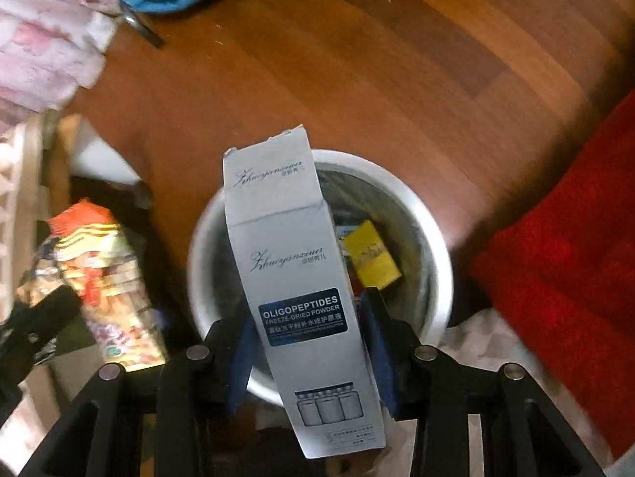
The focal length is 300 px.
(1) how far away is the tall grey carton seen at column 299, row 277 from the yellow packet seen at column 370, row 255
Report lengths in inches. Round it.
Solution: About 13 in.
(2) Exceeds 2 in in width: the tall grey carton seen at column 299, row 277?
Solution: No.
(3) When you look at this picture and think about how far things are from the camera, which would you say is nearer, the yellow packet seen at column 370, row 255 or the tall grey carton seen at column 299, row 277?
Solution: The tall grey carton.
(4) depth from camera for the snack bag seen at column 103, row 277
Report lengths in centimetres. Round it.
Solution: About 11 cm.
